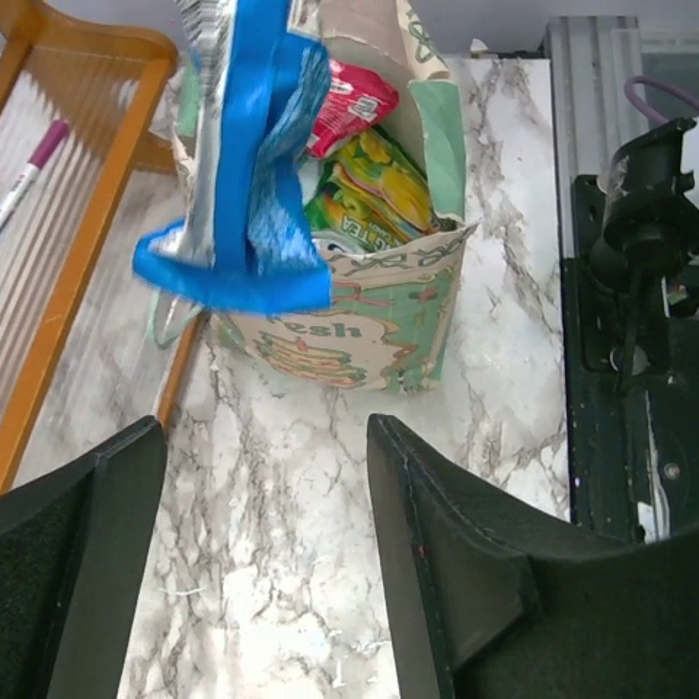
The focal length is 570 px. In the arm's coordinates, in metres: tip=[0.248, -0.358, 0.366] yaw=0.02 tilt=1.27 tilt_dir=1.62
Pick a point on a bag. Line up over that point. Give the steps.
Bag: at (389, 328)
Going straight down, the gripper lands at: (323, 539)
Gap right in the image ~ 0.051 m
Gap up in the image ~ 0.108 m
Image right, in the arm's axes = (cos(yaw), sin(yaw)) = (cos(0.02), sin(0.02)) = (1.000, 0.020)
Image up, in the arm's axes = (-sin(yaw), cos(yaw)) = (-0.020, 1.000)
Move = gap right * image right + gap up * image up = 0.051 * (1.000, 0.020) + 0.108 * (-0.020, 1.000) = (0.049, 0.109) m
Target = tip + move = (0.248, -0.358) + (0.049, 0.109) = (0.297, -0.249) m
Distance to move = sqrt(0.049**2 + 0.109**2) = 0.120 m
Lined up to begin with (within 0.02 m)? 0.120 >= 0.02, so no
